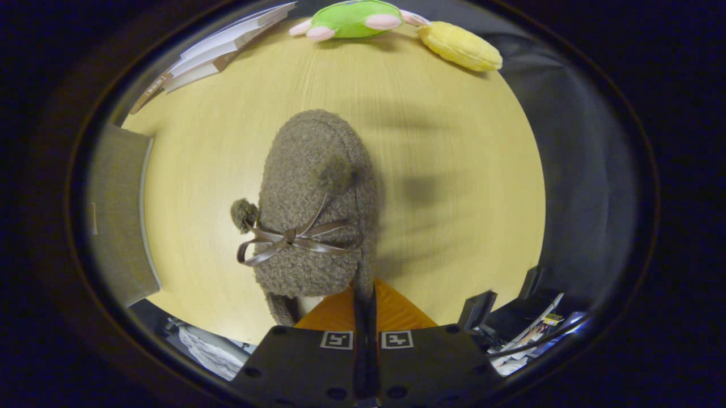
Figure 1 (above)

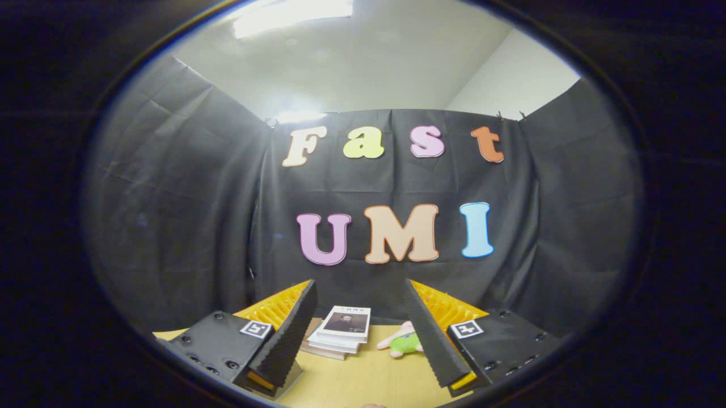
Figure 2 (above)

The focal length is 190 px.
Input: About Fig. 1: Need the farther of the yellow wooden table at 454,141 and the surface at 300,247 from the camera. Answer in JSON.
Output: {"estimate": "yellow wooden table at 454,141"}
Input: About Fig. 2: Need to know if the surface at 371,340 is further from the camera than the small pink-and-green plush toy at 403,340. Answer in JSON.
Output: {"estimate": true}
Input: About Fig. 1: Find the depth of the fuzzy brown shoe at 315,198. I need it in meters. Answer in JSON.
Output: {"estimate_m": 0.097}
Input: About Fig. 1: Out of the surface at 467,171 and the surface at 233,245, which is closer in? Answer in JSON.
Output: {"estimate": "surface at 233,245"}
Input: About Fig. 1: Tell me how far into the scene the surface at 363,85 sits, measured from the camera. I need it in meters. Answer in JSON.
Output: {"estimate_m": 0.175}
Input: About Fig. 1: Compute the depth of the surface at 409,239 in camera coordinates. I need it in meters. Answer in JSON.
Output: {"estimate_m": 0.189}
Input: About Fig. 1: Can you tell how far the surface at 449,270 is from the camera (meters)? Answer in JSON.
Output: {"estimate_m": 0.199}
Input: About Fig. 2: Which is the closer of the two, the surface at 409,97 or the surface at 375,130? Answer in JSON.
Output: {"estimate": "surface at 375,130"}
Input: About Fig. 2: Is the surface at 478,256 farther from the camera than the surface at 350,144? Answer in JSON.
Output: {"estimate": false}
